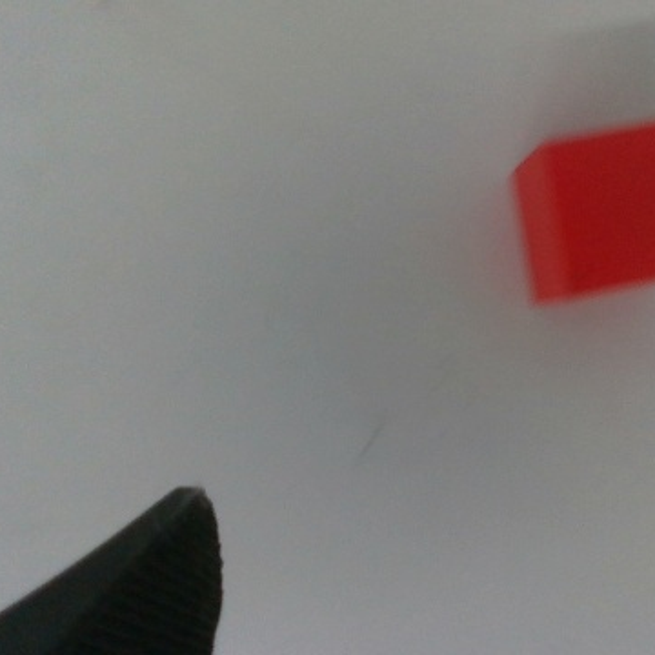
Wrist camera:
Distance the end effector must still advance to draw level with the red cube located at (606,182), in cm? I'd say 15.4 cm.
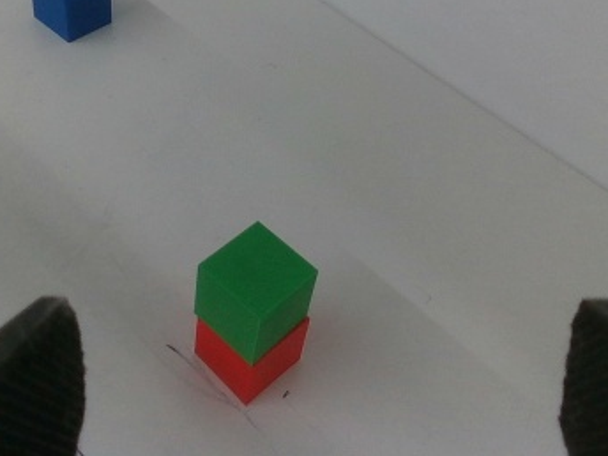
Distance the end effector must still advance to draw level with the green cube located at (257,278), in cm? I'd say 29.1 cm.
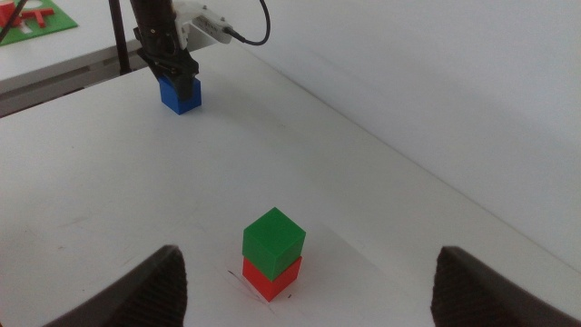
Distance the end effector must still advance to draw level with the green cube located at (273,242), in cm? I'd say 28.2 cm.
